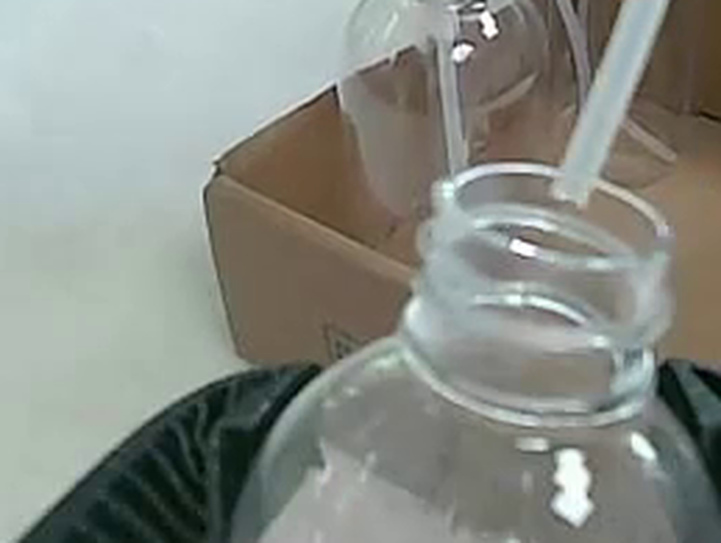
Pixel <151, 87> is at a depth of 403 millimetres.
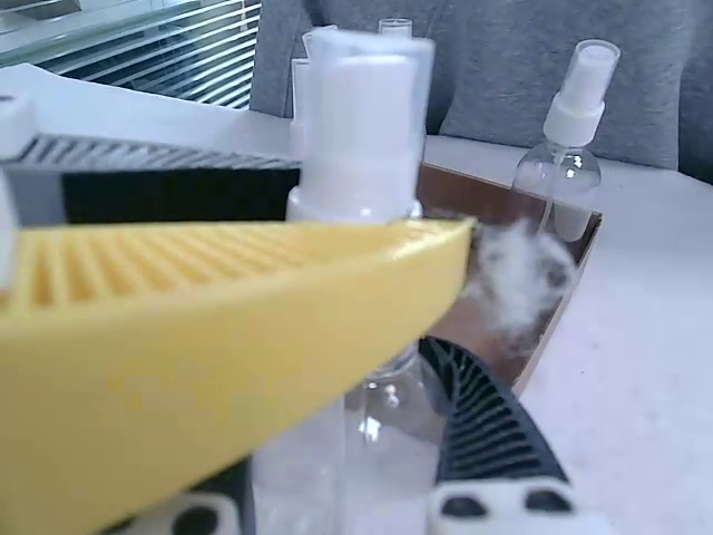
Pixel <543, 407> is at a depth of 249 millimetres.
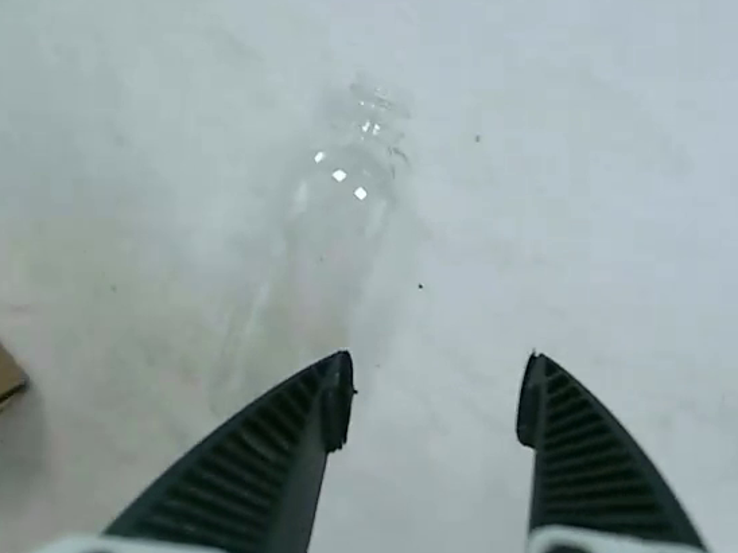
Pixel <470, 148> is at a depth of 195 millimetres.
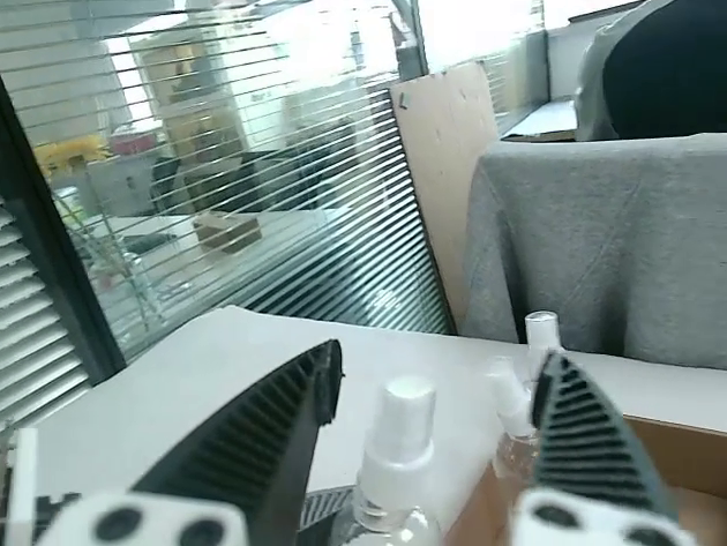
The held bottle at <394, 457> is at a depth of 161 millimetres.
